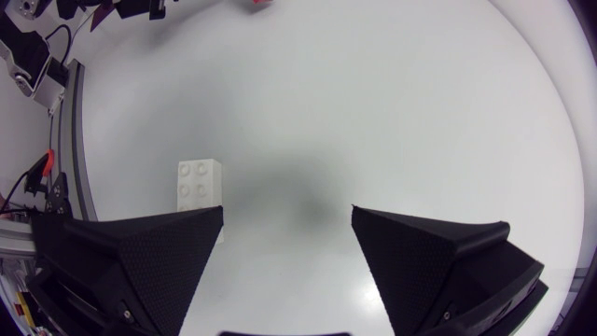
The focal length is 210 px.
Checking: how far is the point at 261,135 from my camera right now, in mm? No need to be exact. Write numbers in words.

One hundred seventy-two millimetres

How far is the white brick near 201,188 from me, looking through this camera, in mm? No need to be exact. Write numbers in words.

One hundred forty-five millimetres

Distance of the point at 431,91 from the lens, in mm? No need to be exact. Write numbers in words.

One hundred seventy-two millimetres

